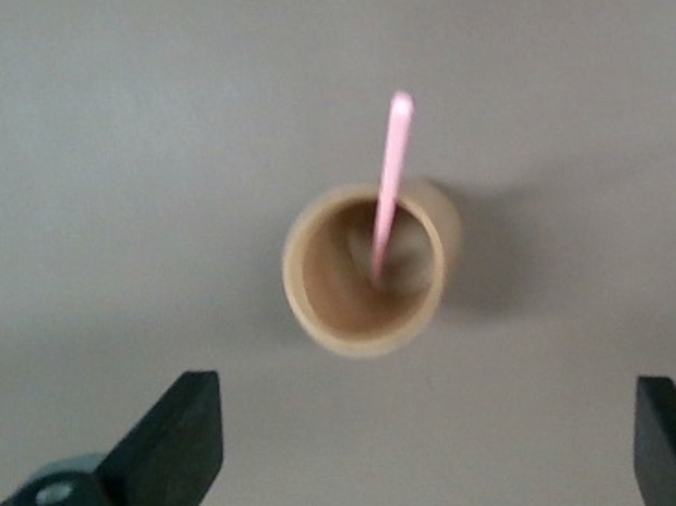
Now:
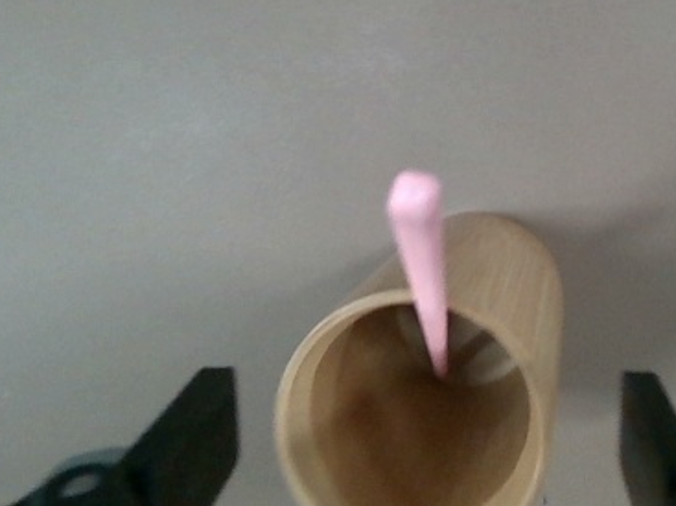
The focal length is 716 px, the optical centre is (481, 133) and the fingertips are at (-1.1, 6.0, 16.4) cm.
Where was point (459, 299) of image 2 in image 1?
[404, 194]
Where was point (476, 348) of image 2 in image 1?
[399, 265]
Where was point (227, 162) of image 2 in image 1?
[243, 121]
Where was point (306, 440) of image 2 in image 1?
[298, 272]
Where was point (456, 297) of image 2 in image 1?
[402, 193]
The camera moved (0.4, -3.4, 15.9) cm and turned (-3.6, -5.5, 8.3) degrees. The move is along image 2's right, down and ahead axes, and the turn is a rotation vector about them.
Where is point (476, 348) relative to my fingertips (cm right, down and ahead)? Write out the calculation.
In image 1: (399, 265)
Lens distortion: small
With the camera's turn undone = (399, 265) rotated by (3.6, 5.5, -8.3) degrees = (485, 224)
Shift in y = 224 − 348 = -124 px
Pixels from centre = 224 − 133 = 91 px
Depth = (focal length × move down − pixels from centre × move ahead) / shift = (716 × (-3.4) − 91 × 15.9) / (-124) = (-2434.4 − 1446.9) / (-124) = -3881.3 / (-124) = 31.3 cm
Right of the camera = (x − centre x) × depth / focal length = (476 − 481) × 31.3 / 716 = -0.2 cm
Down from the camera = (y − centre y) × depth / focal length = (348 − 133) × 31.3 / 716 = 9.4 cm
Offset = (right, down, depth) − fingertips = (-0.2, 9.4, 31.3) − (-1.1, 6.0, 16.4) = (0.9, 3.4, 14.9) cm
Would the fingertips close on that exact spot? no
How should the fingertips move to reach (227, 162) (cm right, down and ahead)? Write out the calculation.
In image 1: (243, 121)
Lens distortion: small
With the camera's turn undone = (243, 121) rotated by (3.6, 5.5, -8.3) degrees = (314, 106)
Shift in x = 314 − 227 = 87 px
Pixels from centre = 314 − 481 = -167 px
Depth = (focal length × move right − pixels from centre × move ahead) / shift = (716 × 0.4 − (-167) × 15.9) / 87 = (286.4 − (-2655.3)) / 87 = 2941.7 / 87 = 33.8 cm
Right of the camera = (x − centre x) × depth / focal length = (227 − 481) × 33.8 / 716 = -12.0 cm
Down from the camera = (y − centre y) × depth / focal length = (162 − 133) × 33.8 / 716 = 1.4 cm
Offset = (right, down, depth) − fingertips = (-12.0, 1.4, 33.8) − (-1.1, 6.0, 16.4) = (-10.9, -4.6, 17.4) cm
Would the fingertips close on that exact spot? no
